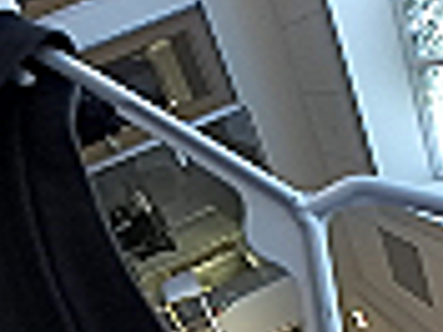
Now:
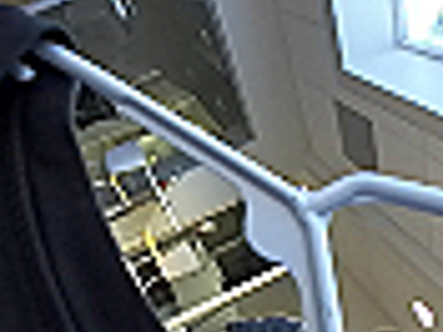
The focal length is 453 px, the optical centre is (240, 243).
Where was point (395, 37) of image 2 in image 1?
[430, 169]
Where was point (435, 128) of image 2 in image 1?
out of view
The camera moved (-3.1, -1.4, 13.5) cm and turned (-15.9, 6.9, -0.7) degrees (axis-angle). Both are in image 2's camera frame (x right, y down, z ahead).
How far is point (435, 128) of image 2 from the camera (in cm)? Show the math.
Match in image 1: out of view, so can't triangulate
Estimated depth ≈ 285.1 cm
